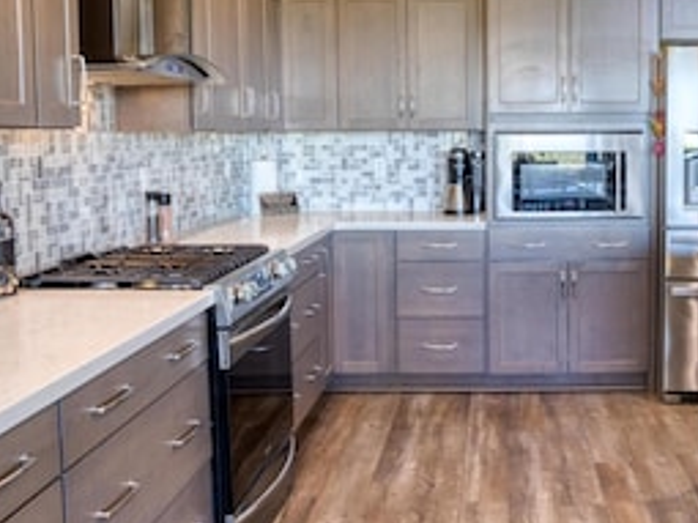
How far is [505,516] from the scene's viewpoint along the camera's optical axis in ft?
9.26

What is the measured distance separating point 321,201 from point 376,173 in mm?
374

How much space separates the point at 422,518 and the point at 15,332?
157 cm

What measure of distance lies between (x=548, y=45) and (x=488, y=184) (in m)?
0.81

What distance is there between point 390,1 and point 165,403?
287 cm

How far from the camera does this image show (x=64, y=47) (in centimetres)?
223

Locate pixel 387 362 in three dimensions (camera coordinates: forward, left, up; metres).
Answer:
(4.18, -0.24, -0.53)

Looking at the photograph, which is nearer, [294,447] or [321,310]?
[294,447]

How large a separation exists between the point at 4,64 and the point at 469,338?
8.82ft

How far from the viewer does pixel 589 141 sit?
153 inches

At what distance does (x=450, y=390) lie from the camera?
4191mm

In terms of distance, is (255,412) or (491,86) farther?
(491,86)

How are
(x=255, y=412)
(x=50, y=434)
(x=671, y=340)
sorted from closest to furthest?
1. (x=50, y=434)
2. (x=255, y=412)
3. (x=671, y=340)

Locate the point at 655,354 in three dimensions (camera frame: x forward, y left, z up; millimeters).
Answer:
(3887, -1628, -495)

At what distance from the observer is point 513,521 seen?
9.11 ft

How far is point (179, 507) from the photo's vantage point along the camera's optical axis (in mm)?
2233

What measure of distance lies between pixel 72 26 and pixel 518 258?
246 cm

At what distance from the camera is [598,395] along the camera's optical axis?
3981 mm

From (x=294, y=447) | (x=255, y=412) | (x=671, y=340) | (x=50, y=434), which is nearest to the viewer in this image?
(x=50, y=434)

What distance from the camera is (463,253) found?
13.2ft

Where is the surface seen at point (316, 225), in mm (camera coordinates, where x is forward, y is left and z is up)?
(3934, 129, 186)

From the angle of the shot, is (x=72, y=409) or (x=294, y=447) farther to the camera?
(x=294, y=447)

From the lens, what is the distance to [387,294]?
412cm
